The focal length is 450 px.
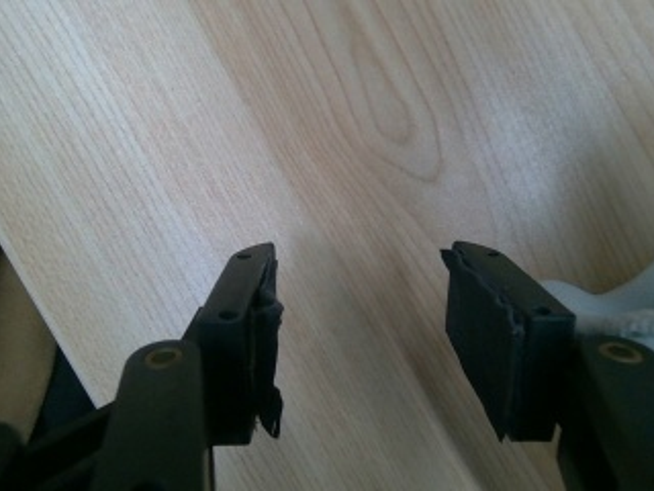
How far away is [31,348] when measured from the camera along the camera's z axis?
183 mm

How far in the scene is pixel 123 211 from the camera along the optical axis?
0.127m

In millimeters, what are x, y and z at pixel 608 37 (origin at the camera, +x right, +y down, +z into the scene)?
(78, -58, 123)

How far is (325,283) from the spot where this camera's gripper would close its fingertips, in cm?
1.8

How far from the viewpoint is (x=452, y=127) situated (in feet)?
0.408

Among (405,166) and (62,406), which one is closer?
(405,166)

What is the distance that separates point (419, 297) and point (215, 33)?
94mm

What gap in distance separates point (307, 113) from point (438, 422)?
0.315ft

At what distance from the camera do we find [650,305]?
10.0 centimetres

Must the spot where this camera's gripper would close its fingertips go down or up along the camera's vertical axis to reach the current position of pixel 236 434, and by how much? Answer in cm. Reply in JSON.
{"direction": "down", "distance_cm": 2.5}

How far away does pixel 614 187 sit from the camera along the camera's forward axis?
12.4 centimetres

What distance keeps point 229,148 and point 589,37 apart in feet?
0.344

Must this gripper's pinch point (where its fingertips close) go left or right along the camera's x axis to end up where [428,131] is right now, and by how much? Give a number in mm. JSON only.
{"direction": "right", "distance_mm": 20}

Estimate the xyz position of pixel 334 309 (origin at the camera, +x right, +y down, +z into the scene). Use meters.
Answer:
(0.002, 0.018, 0.127)

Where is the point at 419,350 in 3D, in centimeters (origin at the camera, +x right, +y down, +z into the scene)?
(2.7, 3.0, 12.7)

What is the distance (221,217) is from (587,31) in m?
0.115

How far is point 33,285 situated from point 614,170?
6.69 inches

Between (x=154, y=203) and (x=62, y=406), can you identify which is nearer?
(x=154, y=203)

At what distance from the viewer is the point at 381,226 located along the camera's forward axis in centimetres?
12.6

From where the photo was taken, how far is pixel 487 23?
12.3cm

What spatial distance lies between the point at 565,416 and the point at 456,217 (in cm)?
6.7

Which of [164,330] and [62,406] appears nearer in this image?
[164,330]

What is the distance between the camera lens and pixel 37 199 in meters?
0.128

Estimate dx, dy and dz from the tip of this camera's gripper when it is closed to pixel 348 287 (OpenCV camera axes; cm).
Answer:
(-0.3, 0.5, 1.5)

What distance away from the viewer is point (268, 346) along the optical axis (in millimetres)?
81
